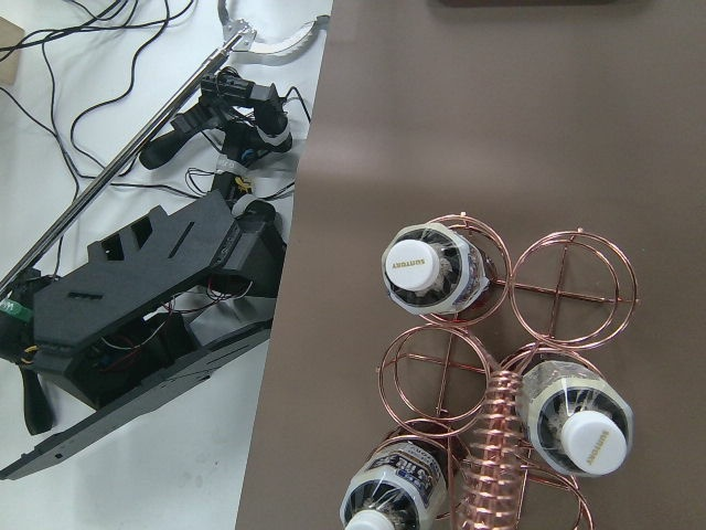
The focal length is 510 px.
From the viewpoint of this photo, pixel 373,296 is 20.9 inches away.
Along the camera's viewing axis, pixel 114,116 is 30.2 inches out.
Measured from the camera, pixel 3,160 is 32.2 inches away.
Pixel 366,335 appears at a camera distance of 20.9 inches.
